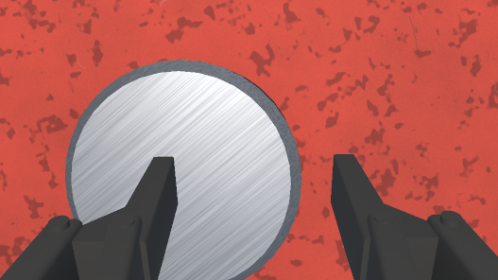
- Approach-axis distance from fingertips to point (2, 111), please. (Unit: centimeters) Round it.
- Roughly 6 centimeters.
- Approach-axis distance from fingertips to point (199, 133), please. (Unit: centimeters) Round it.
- Roughly 2 centimeters.
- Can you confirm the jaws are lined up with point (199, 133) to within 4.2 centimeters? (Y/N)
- Y.
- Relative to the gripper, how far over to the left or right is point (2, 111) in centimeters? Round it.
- Left by 11 centimeters.
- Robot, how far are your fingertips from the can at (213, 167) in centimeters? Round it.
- Roughly 2 centimeters.
